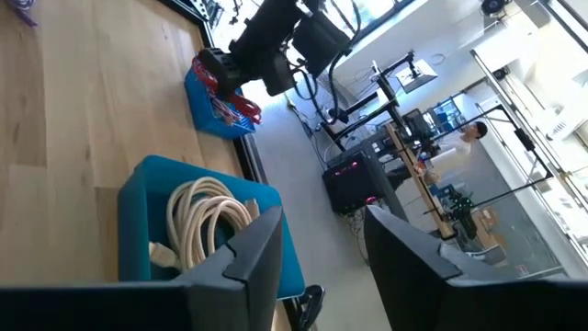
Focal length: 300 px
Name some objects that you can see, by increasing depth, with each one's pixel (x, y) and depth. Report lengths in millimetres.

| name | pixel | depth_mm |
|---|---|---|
| blue plastic basket | [143, 198] | 316 |
| coiled beige cable | [193, 203] | 363 |
| wooden desk | [91, 91] | 404 |
| blue plastic basket | [200, 106] | 539 |
| wooden desk | [408, 157] | 2974 |
| cardboard box | [486, 216] | 3483 |

